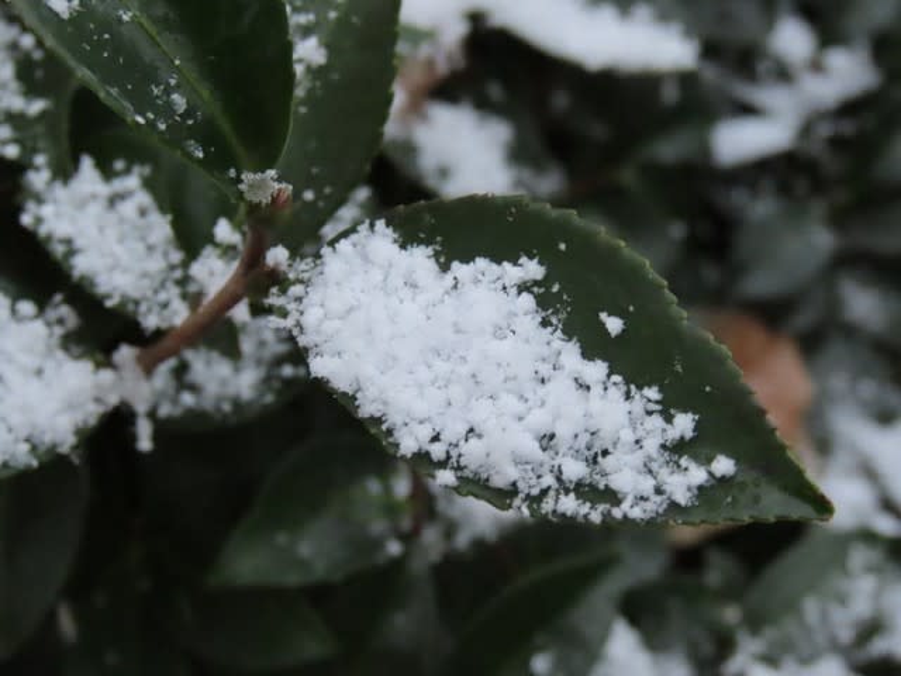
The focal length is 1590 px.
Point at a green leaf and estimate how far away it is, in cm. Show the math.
Location: (632, 354)
Endpoints: (438, 202), (827, 514)
Apparent span = sqrt((827 - 438)^2 + (514 - 202)^2) = 499 px
Physical span ≈ 4.2 cm
Distance = focal length * physical span / apparent span = 1590 * 4.2 / 499 = 13.4 cm
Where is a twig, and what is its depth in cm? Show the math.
Location: (223, 295)
Endpoints: (148, 375), (289, 193)
Apparent span = sqrt((289 - 148)^2 + (375 - 193)^2) = 230 px
Physical span ≈ 2.0 cm
Distance = focal length * physical span / apparent span = 1590 * 2.0 / 230 = 13.8 cm
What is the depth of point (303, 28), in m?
0.15
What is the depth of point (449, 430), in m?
0.13
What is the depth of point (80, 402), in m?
0.15
